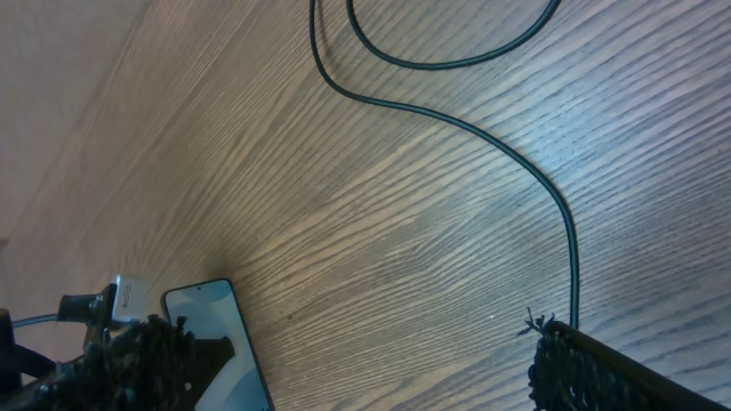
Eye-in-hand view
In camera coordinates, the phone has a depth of 0.375 m.
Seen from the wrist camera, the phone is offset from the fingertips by 0.162 m to the left.
